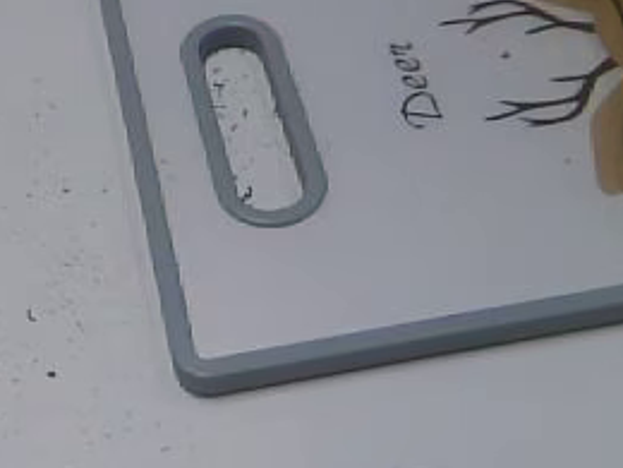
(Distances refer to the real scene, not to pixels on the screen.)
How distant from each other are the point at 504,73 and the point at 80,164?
0.518ft

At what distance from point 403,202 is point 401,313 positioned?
4.5cm

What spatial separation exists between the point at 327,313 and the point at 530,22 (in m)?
0.15

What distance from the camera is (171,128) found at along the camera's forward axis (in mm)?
429

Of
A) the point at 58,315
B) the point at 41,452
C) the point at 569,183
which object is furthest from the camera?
the point at 569,183

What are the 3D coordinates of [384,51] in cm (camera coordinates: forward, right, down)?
(45.1, 2.7, -6.8)

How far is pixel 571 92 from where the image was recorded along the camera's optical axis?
437 mm

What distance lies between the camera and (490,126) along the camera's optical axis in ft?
1.41

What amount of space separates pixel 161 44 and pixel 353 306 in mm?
140

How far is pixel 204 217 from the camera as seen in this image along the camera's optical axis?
1.324ft

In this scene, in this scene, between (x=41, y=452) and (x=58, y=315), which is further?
(x=58, y=315)

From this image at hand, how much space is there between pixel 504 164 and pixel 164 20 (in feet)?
0.47

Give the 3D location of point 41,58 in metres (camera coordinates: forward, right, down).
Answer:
(0.455, -0.106, -0.069)

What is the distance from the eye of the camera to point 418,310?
0.38 meters

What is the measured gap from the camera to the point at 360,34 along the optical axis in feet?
1.50

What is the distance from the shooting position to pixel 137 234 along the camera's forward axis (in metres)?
0.40

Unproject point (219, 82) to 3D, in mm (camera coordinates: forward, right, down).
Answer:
(446, -35, -57)

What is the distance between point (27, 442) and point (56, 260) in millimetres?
70

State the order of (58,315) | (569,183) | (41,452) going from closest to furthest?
(41,452) < (58,315) < (569,183)

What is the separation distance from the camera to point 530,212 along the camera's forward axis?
0.41 metres

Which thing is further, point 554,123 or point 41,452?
point 554,123

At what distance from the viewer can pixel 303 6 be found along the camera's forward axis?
466 millimetres

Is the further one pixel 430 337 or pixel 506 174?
pixel 506 174
